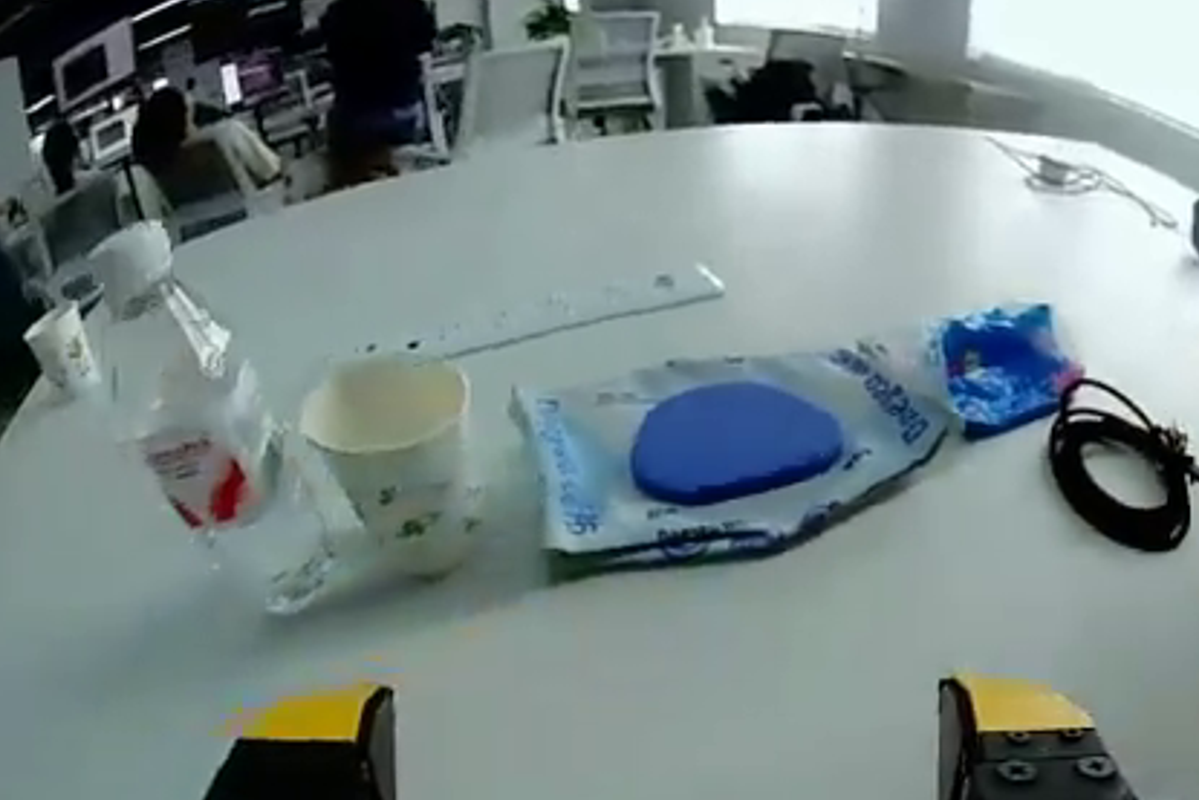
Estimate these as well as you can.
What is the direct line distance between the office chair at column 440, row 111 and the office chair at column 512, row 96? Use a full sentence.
Measured point to point, the office chair at column 440, row 111 and the office chair at column 512, row 96 are 114 centimeters apart.
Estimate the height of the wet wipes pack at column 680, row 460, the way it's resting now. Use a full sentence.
In this pose, the height of the wet wipes pack at column 680, row 460 is 2 centimeters.
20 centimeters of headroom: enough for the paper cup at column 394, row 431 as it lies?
yes
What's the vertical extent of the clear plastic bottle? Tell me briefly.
The clear plastic bottle stands 17 centimeters high.
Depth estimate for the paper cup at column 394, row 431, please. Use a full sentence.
The picture puts the paper cup at column 394, row 431 at a depth of 25 centimeters.
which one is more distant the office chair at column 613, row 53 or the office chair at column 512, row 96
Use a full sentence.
Of the office chair at column 613, row 53 and the office chair at column 512, row 96, the camera is farther from the office chair at column 613, row 53.
